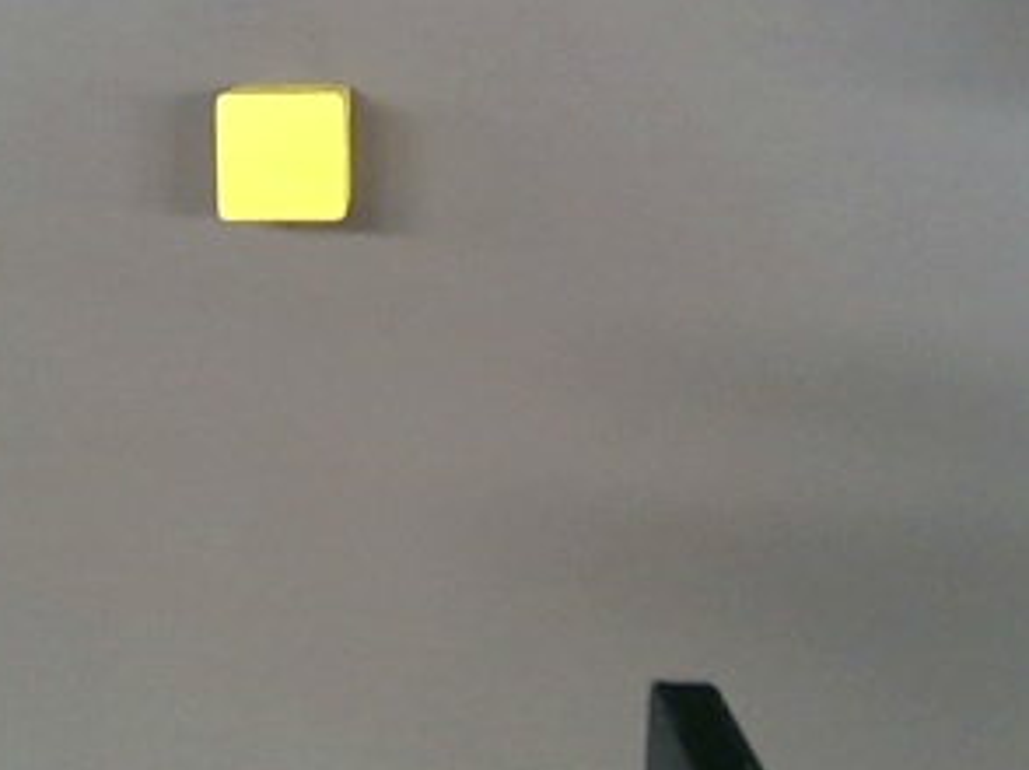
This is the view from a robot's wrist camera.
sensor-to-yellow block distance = 0.526 m.
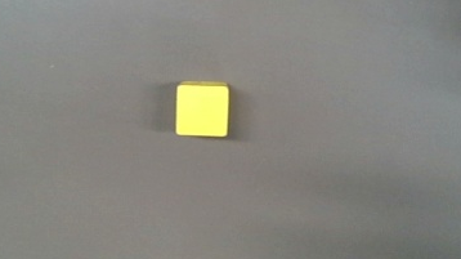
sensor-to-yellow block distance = 0.494 m.
